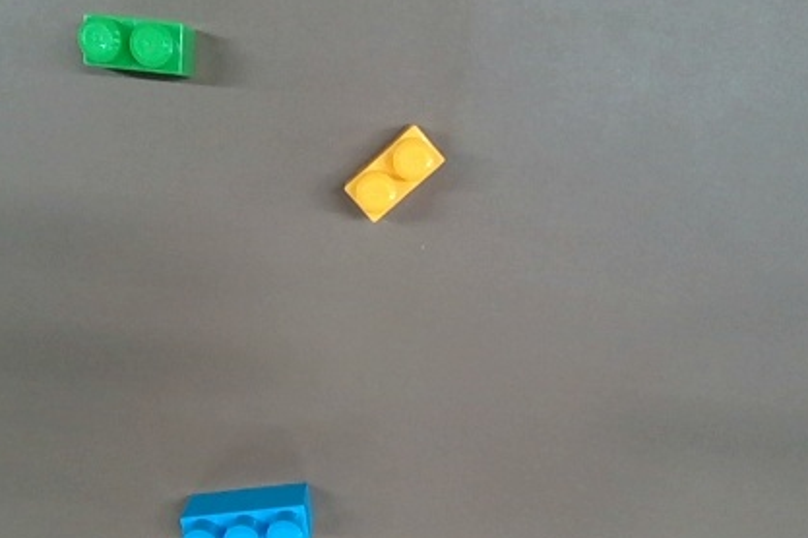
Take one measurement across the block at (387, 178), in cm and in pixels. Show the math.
Physical size ≈ 6.2 cm
Opposite edges: (359, 204), (430, 141)
Apparent size = √((430 − 359)² + (204 − 141)²) = 95 px
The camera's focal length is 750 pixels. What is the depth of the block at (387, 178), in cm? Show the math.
Distance = focal length × physical size / apparent size = 750 × 6.2 / 95 = 48.9 cm
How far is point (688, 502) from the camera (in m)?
0.598
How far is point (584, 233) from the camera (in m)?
0.539
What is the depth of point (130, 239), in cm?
54.5
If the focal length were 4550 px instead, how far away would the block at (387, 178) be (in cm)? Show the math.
Distance = focal length × physical size / apparent size = 4550 × 6.2 / 95 = 296.9 cm
